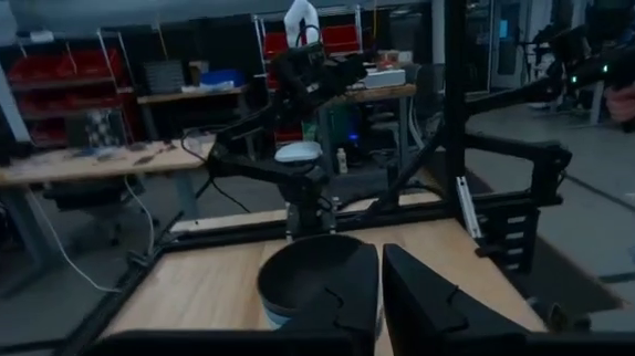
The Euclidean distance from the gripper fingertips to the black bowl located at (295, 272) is 15.5 inches.
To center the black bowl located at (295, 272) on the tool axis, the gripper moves 3.4 inches to the left and 7.9 inches down.
